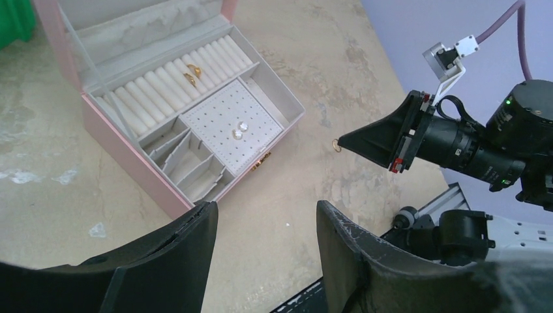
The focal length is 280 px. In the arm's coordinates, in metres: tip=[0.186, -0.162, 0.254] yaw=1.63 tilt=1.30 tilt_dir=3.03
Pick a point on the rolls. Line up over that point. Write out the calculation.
Rolls: at (163, 85)
Spot straight below the gripper: (169, 250)
Error right in the image ≈ -0.051 m
Error up in the image ≈ 0.177 m
Image right, in the arm's axes = (cos(yaw), sin(yaw)) = (cos(1.63), sin(1.63)) = (-0.059, 0.998)
Image up, in the arm's axes = (-sin(yaw), cos(yaw)) = (-0.998, -0.059)
Move = error right · image right + error up · image up = -0.051 · (-0.059, 0.998) + 0.177 · (-0.998, -0.059) = (-0.174, -0.061) m
Target = tip + move = (0.186, -0.162) + (-0.174, -0.061) = (0.012, -0.223) m
Distance to move = √((-0.174)² + (-0.061)²) = 0.184 m
Lined up before the move (within 0.02 m)? 0.184 ≥ 0.02, so no
